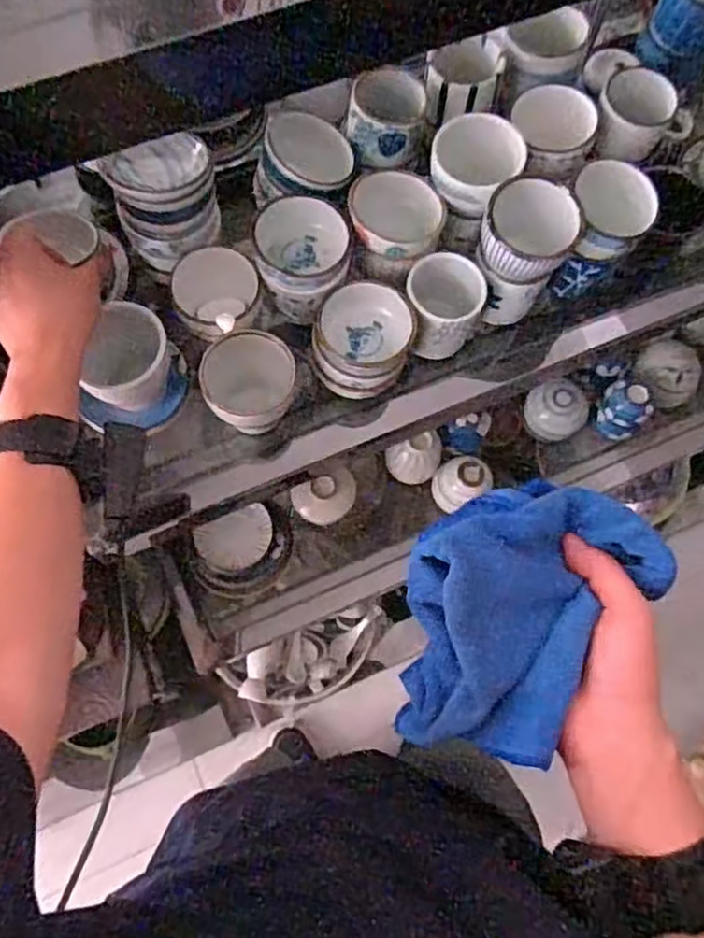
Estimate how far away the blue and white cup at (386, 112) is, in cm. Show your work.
Edge pixels: (387, 66), (387, 169)
Real size ≈ 9.0 cm
Apparent size = 169 − 66 = 103 px
Focal length ≈ 680 px
Depth = focal length × real size / apparent size = 680 × 9.0 / 103 = 59.4 cm
